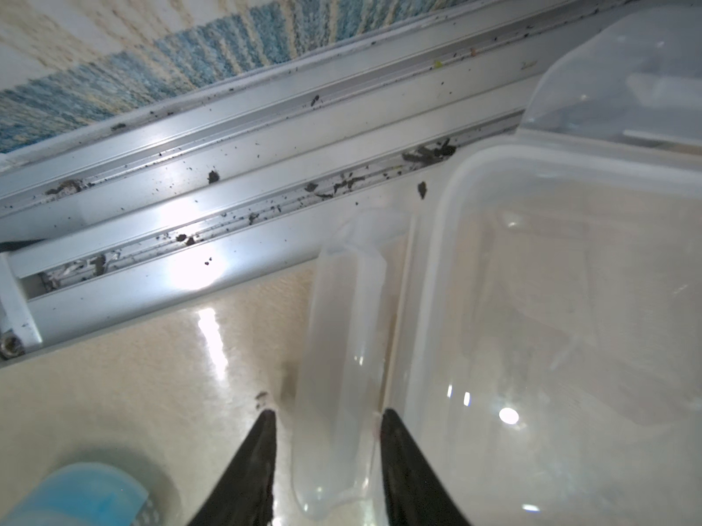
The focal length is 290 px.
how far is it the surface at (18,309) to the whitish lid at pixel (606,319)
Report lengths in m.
0.213 m.

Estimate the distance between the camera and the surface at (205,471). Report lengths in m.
0.105 m.

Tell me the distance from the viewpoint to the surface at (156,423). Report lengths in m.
0.102 m.

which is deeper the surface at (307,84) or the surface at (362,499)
The surface at (307,84).

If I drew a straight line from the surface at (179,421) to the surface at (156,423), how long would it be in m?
0.008 m.

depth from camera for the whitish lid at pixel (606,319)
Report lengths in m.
0.107 m.

